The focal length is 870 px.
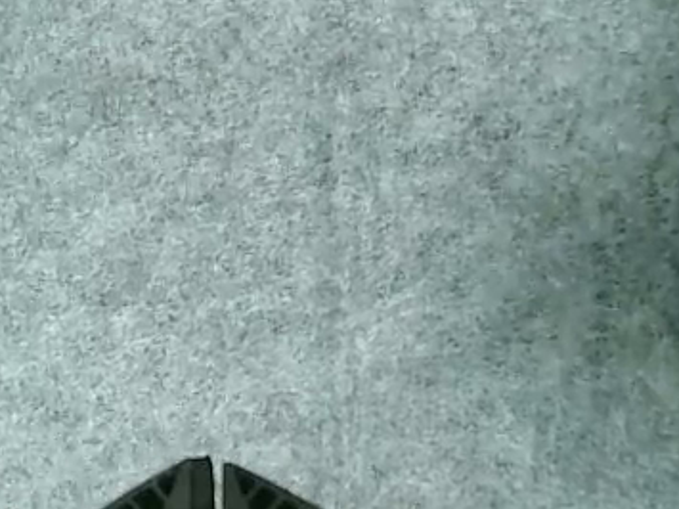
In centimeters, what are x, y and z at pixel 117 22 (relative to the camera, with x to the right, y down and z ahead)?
(-5.5, -5.7, 21.6)

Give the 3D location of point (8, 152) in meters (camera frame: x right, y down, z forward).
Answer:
(-0.084, -0.026, 0.218)

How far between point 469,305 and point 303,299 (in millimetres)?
39

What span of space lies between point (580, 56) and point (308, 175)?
0.216 ft

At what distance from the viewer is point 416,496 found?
0.210 meters

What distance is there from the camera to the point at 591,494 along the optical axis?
0.207m

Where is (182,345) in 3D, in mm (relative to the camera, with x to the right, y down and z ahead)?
(-39, 23, 214)

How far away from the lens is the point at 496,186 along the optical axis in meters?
0.208

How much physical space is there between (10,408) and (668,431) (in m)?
0.161

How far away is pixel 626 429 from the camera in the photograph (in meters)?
0.207

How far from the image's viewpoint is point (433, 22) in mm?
209

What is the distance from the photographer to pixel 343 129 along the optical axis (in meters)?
0.211

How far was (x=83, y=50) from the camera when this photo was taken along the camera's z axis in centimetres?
21.7

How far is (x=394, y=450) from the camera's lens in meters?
0.210

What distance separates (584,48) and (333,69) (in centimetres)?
5.6

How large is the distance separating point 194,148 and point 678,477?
0.137 m

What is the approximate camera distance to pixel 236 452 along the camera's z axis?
0.700ft
